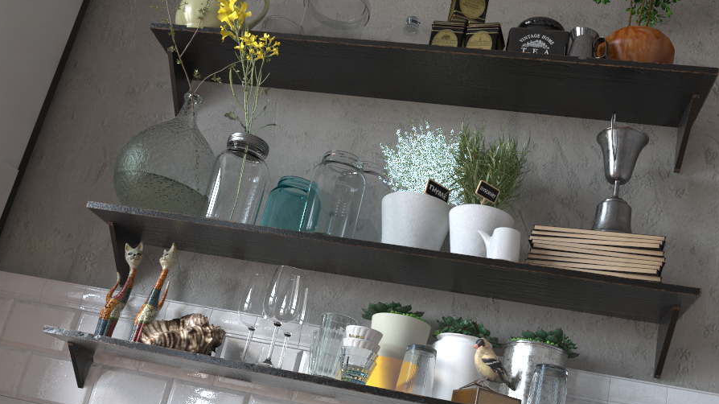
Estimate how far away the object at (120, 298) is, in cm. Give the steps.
Edge pixels: (140, 242), (105, 336)
Actual size: about 23.7 cm
Size in pixels = sqrt((140 - 105)^2 + (336 - 242)^2) = 100 px
Focal length: about 710 px
Depth = focal length * actual size / size in pixels = 710 * 23.7 / 100 = 168.3 cm
